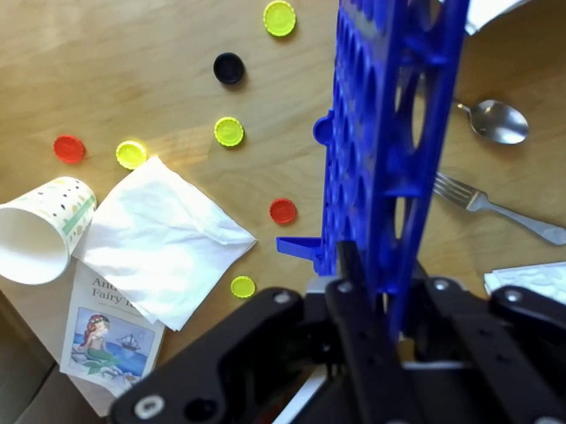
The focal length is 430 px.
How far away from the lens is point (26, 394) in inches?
49.96

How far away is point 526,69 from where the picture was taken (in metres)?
0.456

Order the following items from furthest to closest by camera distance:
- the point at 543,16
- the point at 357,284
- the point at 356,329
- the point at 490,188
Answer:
the point at 490,188, the point at 543,16, the point at 357,284, the point at 356,329

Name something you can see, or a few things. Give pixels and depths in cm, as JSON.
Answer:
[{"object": "book", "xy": [112, 344], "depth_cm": 58.6}]

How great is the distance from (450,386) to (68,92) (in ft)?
1.595

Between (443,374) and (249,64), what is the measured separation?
41.5 cm

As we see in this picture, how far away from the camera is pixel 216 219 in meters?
0.520

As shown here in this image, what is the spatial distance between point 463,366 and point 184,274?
477 mm

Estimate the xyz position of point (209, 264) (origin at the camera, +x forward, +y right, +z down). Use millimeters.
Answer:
(544, -92, 65)

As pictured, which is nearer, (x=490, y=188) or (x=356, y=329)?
(x=356, y=329)

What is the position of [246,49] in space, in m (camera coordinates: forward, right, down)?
(0.448, -0.037, -0.168)

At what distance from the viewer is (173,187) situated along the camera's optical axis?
496mm

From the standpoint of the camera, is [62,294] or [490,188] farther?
[62,294]

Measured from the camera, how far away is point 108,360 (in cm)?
59.8

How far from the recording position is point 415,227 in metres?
0.118

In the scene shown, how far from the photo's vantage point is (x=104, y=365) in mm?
602

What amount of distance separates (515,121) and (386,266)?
40.8cm

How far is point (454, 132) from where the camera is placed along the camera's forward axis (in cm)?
48.5
